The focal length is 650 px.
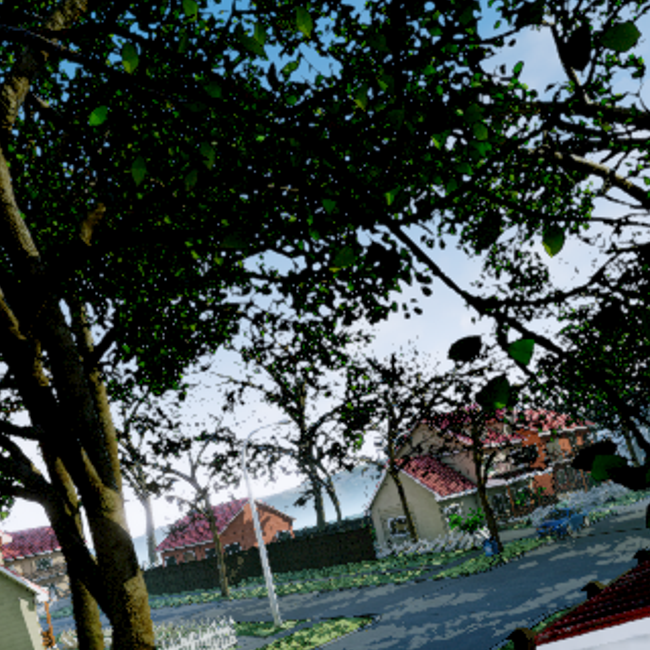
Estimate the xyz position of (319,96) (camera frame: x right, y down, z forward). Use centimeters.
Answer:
(-5, -134, 434)

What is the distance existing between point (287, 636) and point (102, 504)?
57.9 ft

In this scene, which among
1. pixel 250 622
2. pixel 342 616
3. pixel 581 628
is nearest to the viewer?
pixel 581 628

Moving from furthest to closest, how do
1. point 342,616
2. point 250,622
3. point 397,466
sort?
1. point 397,466
2. point 250,622
3. point 342,616

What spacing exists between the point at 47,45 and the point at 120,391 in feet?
246

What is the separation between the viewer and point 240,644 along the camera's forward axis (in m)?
23.4

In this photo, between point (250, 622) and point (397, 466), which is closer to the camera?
point (250, 622)

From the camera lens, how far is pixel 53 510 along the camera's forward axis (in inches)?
346

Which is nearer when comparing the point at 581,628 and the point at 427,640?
the point at 581,628

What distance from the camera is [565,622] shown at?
3451 mm

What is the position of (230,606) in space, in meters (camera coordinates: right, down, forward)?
(-5.73, 17.04, 36.56)

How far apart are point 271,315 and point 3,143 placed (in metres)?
10.4

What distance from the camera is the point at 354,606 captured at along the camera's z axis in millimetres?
27302

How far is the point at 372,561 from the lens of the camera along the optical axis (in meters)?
41.6

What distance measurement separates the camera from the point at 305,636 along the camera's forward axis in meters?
22.3

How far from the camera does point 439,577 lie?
99.3 ft

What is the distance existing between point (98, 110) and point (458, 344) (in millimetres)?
2878

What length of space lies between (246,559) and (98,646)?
34388 millimetres

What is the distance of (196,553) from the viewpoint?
198 feet

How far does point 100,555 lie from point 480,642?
12.9 meters

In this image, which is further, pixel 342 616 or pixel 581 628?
pixel 342 616

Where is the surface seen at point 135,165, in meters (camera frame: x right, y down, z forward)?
(-1.20, -0.95, 4.29)

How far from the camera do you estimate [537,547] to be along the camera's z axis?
34031 mm
